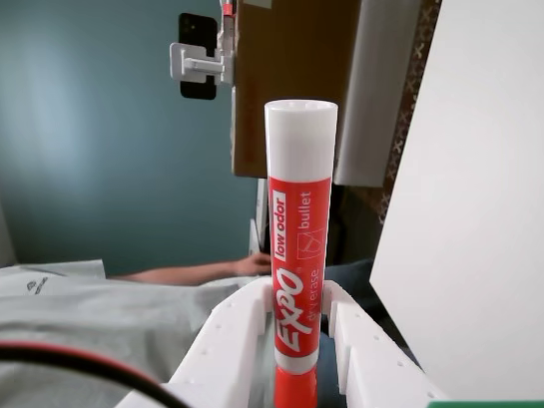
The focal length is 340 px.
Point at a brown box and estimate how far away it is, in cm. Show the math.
Position in the image: (293, 45)
Edge pixels: (234, 86), (345, 90)
Apparent span = sqrt((345 - 234)**2 + (90 - 86)**2) = 111 px
Actual span ~ 25.2 cm
Depth = focal length * actual span / apparent span = 340 * 25.2 / 111 = 77.2 cm
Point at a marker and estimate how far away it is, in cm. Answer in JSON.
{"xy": [304, 238], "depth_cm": 12.4}
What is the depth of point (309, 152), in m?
0.109
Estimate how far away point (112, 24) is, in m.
2.438
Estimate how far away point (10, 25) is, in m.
2.329
